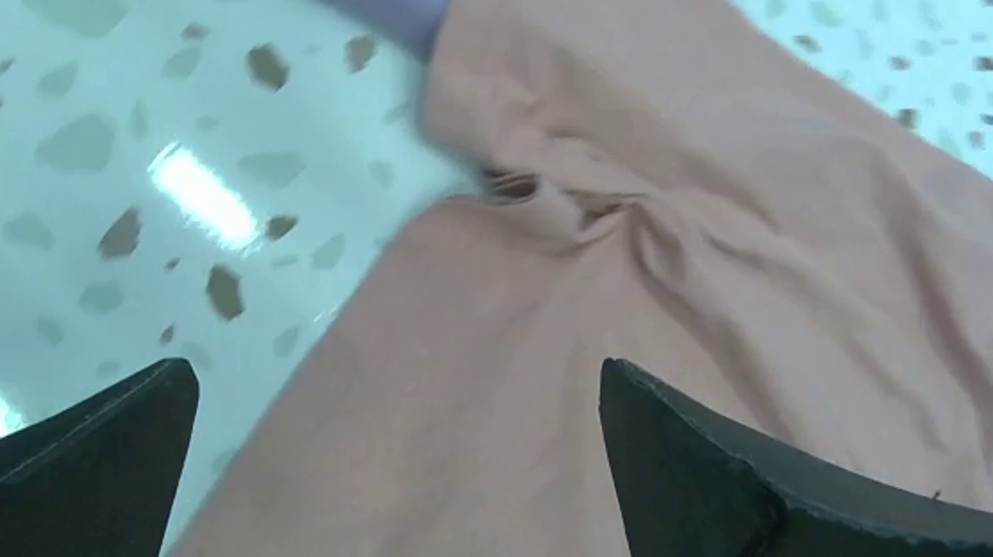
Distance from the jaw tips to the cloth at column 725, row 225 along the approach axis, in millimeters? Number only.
154
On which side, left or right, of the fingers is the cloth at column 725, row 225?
right
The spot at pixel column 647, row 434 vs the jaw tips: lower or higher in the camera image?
lower
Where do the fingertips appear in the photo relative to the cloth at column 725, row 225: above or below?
below
